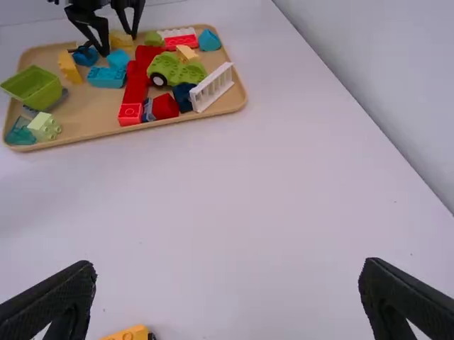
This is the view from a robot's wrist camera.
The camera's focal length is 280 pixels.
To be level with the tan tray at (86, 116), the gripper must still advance 37 cm.
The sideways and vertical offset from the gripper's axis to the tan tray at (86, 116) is 23 cm to the left and 4 cm down.
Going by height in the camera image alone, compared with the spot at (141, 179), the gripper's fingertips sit lower.
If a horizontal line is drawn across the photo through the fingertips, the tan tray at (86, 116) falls above it.
